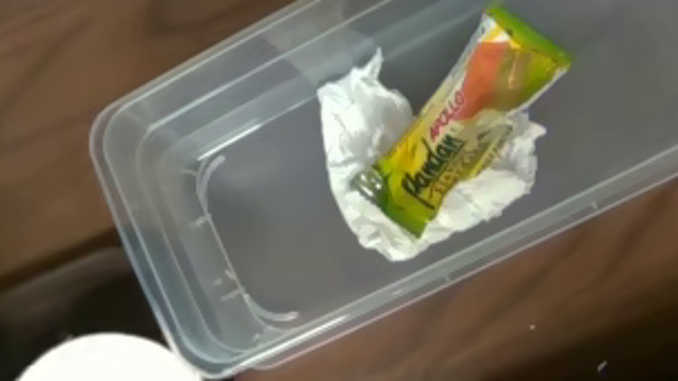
Operator: Between the spot at x=228, y=212 and the spot at x=146, y=255, which is further from where the shot was taken?
Robot: The spot at x=228, y=212
Operator: From the viewpoint of this shot, is the spot at x=400, y=186 under 700 mm away? (Y/N)
Robot: Y
Operator: Let me know the depth of the spot at x=299, y=368.
Robot: Roughly 394 mm
Operator: I'd like the distance from the camera to the spot at x=656, y=279.
Robot: Roughly 383 mm
